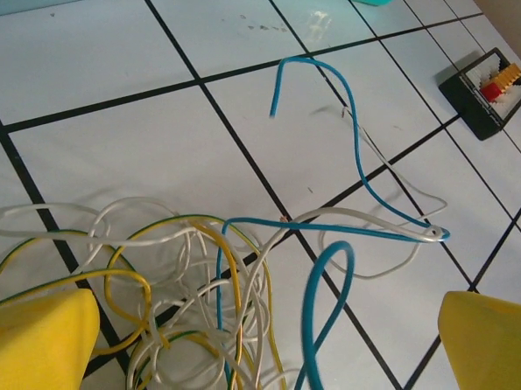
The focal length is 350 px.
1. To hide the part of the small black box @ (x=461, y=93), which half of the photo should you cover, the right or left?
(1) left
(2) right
2
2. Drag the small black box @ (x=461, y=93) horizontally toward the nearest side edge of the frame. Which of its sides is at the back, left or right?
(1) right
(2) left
2
